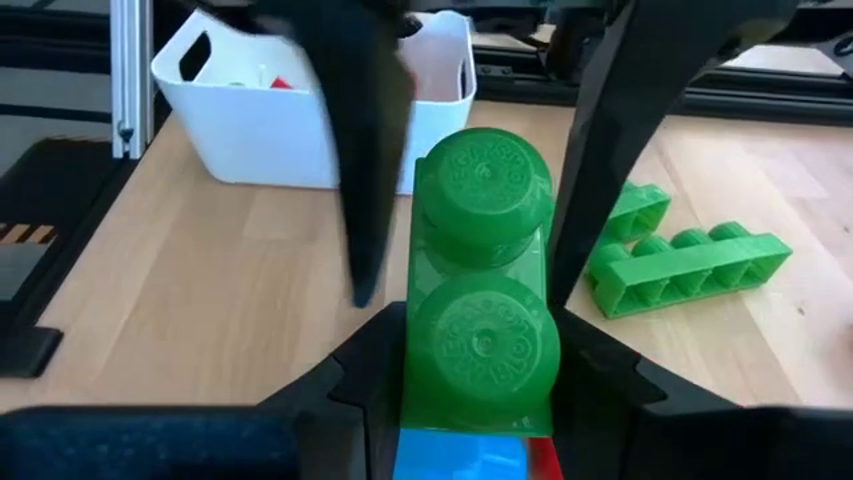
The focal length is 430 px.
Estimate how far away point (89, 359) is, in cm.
21.8
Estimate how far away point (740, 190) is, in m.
0.359
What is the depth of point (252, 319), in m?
0.241
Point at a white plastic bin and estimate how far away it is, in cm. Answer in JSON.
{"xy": [259, 132], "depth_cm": 26.5}
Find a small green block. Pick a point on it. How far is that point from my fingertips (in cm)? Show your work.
Where the fingertips would meet: at (470, 315), depth ~ 10.9 cm
Small green block: at (700, 266), depth ~ 25.4 cm
Forward = object depth - fingertip depth = 25.4 - 10.9 = 14.5 cm
Right of the fingertips ~ 15.1 cm
Down from the fingertips ~ -0.4 cm
Total distance = sqrt(forward**2 + right**2 + down**2) = sqrt(14.5**2 + 15.1**2 + (-0.4)**2) = 20.9 cm
